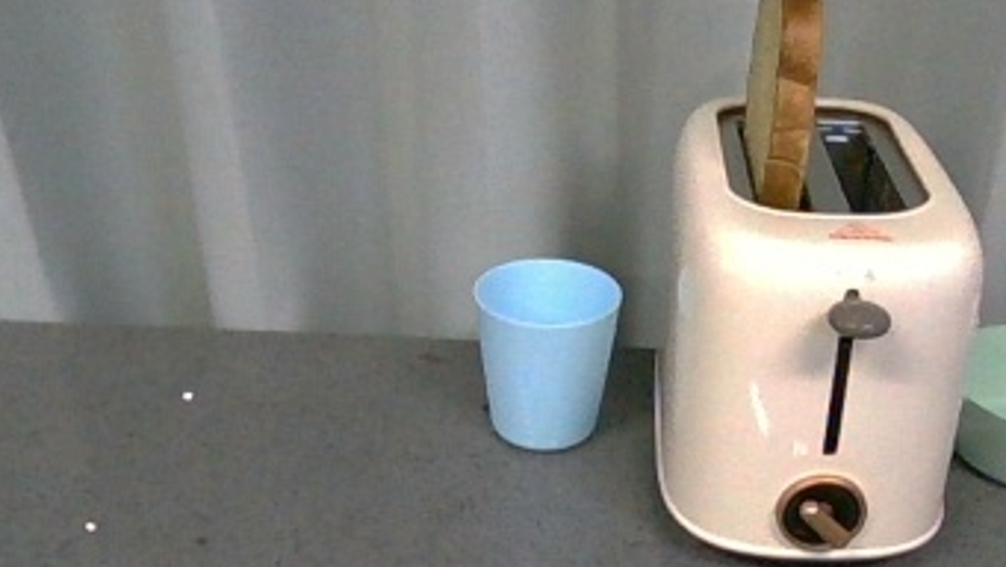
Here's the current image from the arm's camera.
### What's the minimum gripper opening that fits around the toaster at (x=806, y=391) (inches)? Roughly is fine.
5 in

